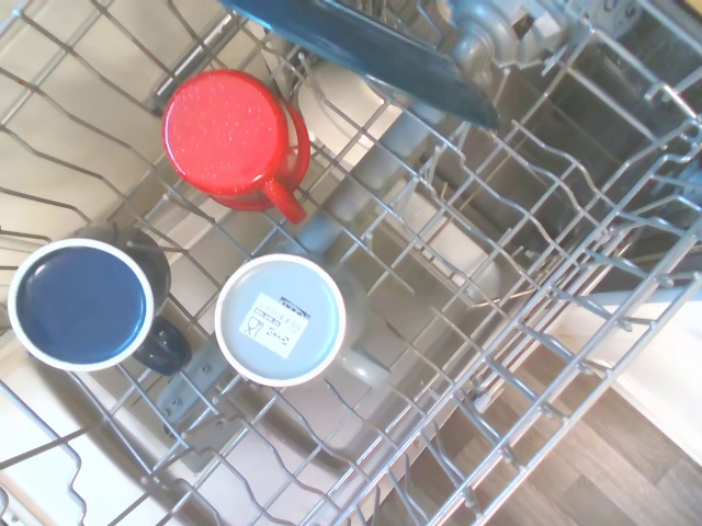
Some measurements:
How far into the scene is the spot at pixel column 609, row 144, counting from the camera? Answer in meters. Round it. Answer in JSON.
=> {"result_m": 0.85}
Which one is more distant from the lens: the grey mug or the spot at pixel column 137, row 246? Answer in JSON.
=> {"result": "spot at pixel column 137, row 246"}
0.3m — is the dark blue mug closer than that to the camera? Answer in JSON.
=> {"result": false}
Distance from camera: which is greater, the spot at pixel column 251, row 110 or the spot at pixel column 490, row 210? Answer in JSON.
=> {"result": "spot at pixel column 490, row 210"}
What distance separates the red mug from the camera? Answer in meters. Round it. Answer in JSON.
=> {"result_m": 0.42}
